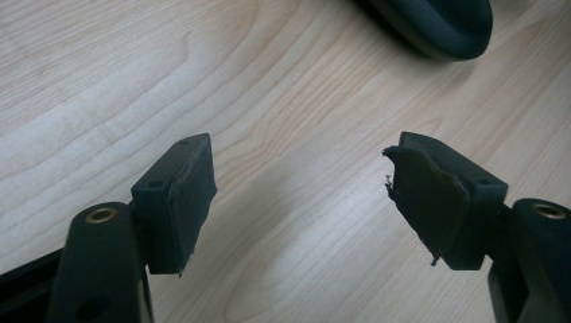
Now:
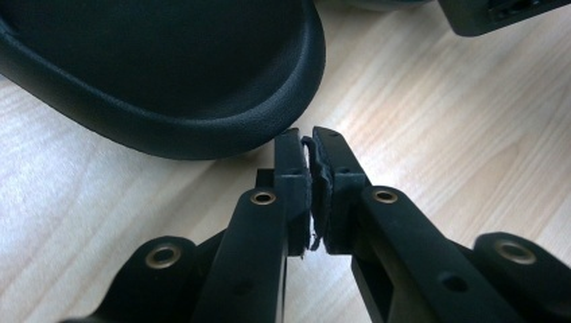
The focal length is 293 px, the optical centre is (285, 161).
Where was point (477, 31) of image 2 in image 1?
out of view
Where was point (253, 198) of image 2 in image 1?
on the gripper
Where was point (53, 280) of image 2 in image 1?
[291, 43]
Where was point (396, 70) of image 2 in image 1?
out of view
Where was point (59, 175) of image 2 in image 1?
out of view
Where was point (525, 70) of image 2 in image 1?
out of view
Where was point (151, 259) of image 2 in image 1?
on the gripper
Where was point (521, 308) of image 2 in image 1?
on the gripper
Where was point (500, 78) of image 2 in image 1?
out of view
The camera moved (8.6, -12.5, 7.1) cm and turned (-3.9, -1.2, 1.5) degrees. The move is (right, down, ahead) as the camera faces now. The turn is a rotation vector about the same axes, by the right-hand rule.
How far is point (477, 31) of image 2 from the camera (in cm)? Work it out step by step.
In image 1: out of view, so can't triangulate
Estimated depth ~ 12.5 cm
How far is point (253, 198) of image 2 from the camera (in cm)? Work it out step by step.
In image 1: it moves with the camera, so can't triangulate
Estimated depth ~ 7.5 cm
